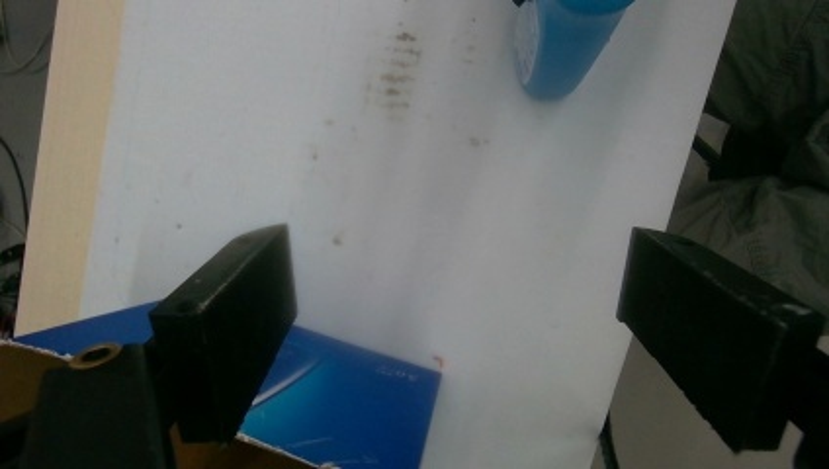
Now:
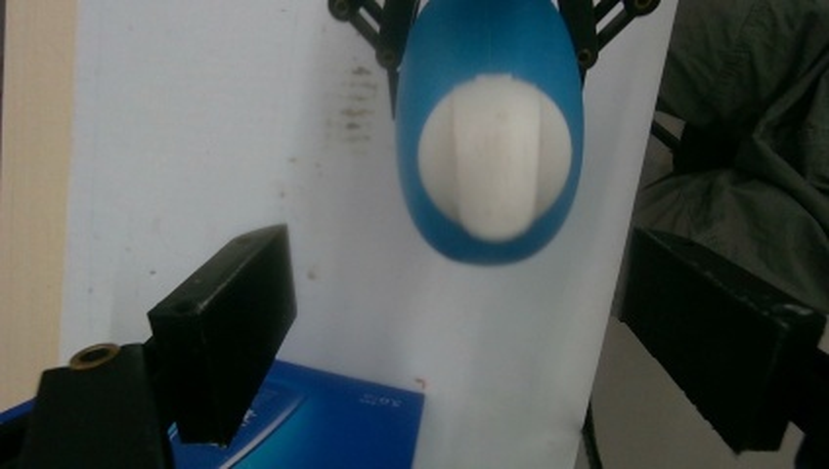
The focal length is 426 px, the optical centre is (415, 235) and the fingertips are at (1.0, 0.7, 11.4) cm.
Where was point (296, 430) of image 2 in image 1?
[308, 392]
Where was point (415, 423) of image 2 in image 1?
[430, 401]
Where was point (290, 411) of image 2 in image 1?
[303, 372]
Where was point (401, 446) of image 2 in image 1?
[416, 418]
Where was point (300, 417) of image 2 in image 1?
[313, 379]
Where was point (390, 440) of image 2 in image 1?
[404, 411]
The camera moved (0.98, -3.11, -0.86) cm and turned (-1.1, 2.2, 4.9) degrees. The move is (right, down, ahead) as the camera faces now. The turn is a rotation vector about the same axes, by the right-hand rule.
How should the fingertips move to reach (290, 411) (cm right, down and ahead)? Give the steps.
Same point in image 1: (303, 372)
Lens distortion: small
Corrected for the turn = (303, 372) rotated by (1.1, -2.2, -4.9) degrees = (298, 374)
Parallax in y = 374 - 411 = -37 px
Pixels from centre = 374 - 235 = 139 px
Depth = (focal length * move down - pixels from centre * move ahead) / parallax = (426 * (-3.11) - 139 * (-0.86)) / (-37) = (-1324.86 - (-119.54)) / (-37) = -1205.32 / (-37) = 32.6 cm
Right of the camera = (x - centre x) * depth / focal length = (290 - 415) * 32.6 / 426 = -9.6 cm
Down from the camera = (y - centre y) * depth / focal length = (411 - 235) * 32.6 / 426 = 13.5 cm
Offset = (right, down, depth) - fingertips = (-9.6, 13.5, 32.6) - (1.0, 0.7, 11.4) = (-10.6, 12.8, 21.2) cm
Is that point where the fingertips would close? no
